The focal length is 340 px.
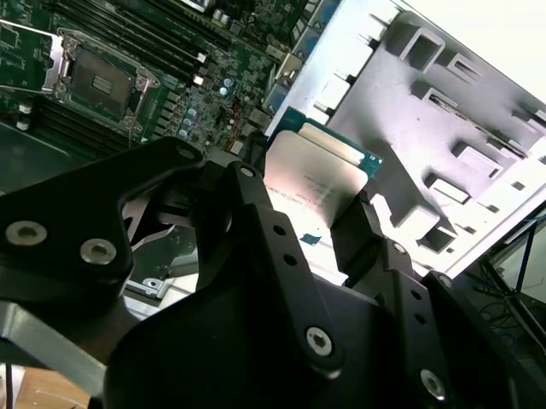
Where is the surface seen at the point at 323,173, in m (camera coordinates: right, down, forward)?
(0.022, -0.012, 0.144)

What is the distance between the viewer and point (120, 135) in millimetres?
368

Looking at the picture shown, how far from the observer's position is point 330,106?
14.49 inches

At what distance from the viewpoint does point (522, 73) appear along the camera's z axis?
34.2 cm

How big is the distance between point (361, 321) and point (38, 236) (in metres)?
0.07

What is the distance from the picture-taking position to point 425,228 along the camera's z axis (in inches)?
10.83

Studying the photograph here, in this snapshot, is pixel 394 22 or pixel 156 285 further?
pixel 394 22

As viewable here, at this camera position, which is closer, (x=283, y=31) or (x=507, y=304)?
(x=283, y=31)

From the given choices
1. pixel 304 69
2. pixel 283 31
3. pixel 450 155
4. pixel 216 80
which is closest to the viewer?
pixel 304 69

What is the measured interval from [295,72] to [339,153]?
104 mm

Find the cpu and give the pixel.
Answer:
[318,174]

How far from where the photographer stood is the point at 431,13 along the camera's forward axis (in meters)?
0.31

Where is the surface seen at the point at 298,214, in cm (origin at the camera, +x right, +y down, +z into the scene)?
(1.1, 0.5, 15.0)

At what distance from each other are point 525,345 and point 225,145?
2.13 meters

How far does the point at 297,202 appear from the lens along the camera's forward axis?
0.15m

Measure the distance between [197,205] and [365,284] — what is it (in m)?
0.06

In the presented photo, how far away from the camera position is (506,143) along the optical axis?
35.7 centimetres

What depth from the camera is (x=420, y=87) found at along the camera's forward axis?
13.52 inches
